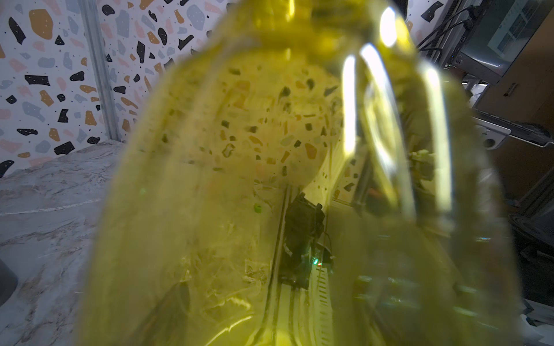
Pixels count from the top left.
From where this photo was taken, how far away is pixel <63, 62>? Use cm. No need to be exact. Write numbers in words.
fifty-seven centimetres
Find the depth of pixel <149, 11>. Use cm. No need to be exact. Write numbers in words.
fifty-nine centimetres
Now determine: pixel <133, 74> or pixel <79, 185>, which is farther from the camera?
pixel <133, 74>
